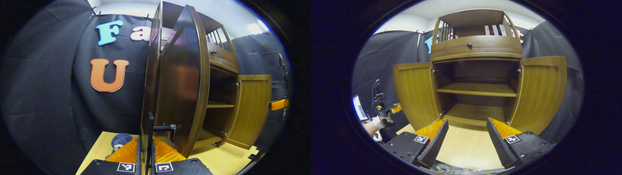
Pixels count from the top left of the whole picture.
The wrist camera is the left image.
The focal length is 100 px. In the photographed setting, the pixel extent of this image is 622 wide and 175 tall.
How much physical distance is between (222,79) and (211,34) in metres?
0.507

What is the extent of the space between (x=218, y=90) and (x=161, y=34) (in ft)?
2.049

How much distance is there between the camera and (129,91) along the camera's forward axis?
0.755 m

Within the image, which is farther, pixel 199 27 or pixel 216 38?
pixel 216 38

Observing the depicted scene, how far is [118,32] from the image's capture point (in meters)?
0.725

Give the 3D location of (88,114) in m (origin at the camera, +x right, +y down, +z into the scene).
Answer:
(-0.556, 0.249, 0.641)

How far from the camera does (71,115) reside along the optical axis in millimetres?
506

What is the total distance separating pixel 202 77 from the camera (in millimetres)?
106

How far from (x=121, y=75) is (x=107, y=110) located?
1.108 ft

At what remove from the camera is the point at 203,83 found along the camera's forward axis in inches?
4.18

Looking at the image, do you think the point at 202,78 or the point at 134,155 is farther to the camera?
the point at 202,78

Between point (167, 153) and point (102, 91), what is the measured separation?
74.2 cm

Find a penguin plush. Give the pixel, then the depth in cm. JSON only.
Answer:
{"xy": [120, 140], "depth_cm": 28.8}

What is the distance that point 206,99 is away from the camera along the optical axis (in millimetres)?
108

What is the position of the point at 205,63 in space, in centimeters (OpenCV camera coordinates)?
(6.2, -3.4, 10.7)

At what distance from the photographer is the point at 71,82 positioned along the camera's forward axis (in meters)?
0.565

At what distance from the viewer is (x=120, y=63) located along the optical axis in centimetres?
74.0
